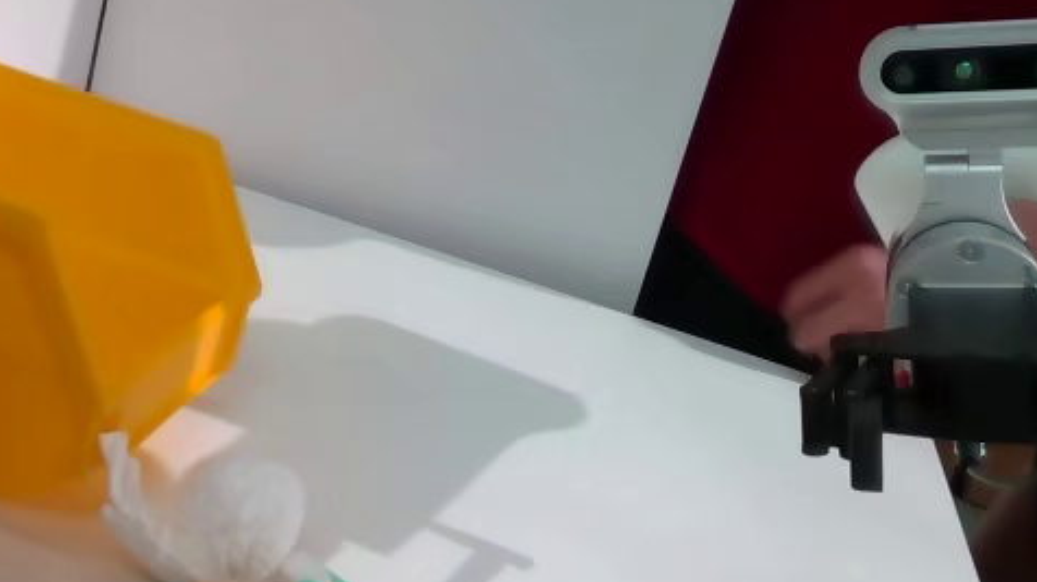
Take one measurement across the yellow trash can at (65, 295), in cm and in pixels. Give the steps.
Physical size: about 18.3 cm
Edges: (65, 86), (65, 508)
Apparent size = 508 - 86 = 422 px
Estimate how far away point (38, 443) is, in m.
0.474
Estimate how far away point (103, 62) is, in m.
0.921
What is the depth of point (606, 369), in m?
0.781
